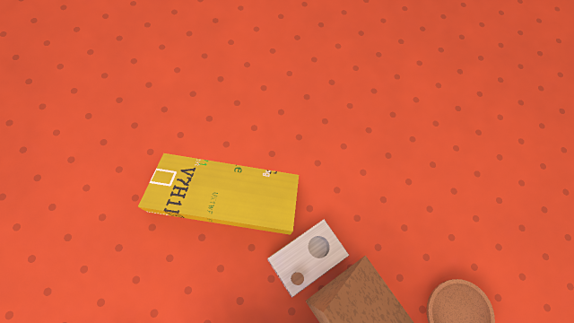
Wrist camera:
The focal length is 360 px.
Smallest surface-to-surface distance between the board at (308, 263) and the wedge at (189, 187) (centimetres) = 0.6
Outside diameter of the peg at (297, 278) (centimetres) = 1.0
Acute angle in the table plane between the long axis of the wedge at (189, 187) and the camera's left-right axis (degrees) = 8
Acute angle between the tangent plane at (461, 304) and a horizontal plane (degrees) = 0
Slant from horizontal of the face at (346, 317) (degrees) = 55
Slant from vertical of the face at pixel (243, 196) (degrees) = 64
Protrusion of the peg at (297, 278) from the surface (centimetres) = 1.0
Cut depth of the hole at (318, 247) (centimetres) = 1.3
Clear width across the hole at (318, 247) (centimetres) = 1.9
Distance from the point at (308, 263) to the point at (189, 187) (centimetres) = 12.6
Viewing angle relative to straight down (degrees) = 18
